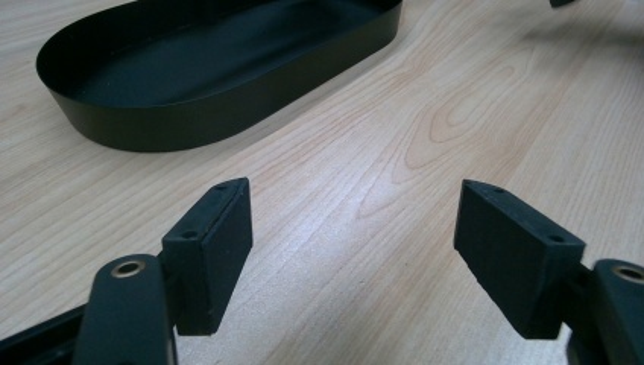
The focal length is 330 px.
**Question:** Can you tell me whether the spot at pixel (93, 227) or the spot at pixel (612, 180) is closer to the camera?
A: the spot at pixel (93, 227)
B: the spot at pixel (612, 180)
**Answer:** A

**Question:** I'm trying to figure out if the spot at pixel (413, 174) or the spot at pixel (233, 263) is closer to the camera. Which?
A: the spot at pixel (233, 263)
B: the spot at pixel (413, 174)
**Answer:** A

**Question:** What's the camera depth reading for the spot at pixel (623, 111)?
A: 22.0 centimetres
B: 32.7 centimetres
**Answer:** A

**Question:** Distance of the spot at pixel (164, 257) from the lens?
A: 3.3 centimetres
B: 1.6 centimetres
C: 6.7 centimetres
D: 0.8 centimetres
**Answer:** C

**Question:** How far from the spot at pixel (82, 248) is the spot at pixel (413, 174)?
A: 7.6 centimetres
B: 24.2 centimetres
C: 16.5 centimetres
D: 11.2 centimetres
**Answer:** C

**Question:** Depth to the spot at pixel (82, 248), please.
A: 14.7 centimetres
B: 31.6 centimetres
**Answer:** A

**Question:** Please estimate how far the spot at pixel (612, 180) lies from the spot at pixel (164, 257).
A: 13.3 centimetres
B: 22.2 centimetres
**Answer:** B

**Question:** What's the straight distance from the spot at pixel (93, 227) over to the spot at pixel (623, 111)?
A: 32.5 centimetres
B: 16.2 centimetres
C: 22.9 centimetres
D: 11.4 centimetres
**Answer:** A

